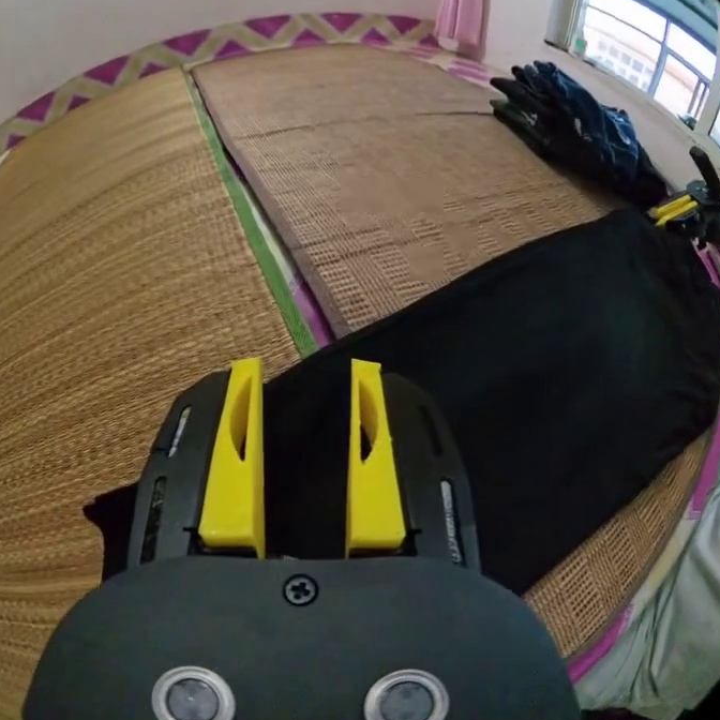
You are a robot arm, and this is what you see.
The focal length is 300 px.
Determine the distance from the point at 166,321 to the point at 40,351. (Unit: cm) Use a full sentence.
The real-world distance between the point at 166,321 and the point at 40,351 is approximately 16 centimetres.

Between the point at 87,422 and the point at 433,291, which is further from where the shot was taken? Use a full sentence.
For the point at 433,291 versus the point at 87,422, the deeper object is the point at 433,291.

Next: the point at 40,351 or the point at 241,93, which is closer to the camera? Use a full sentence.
Looking at the point at 40,351 and the point at 241,93, what sits nearer the lens is the point at 40,351.

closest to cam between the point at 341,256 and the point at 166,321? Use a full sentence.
Of the two, the point at 341,256 and the point at 166,321, the one nearest the camera is the point at 166,321.

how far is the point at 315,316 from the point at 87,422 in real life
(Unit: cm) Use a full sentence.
The estimated distance from the point at 315,316 to the point at 87,422 is 21 centimetres.

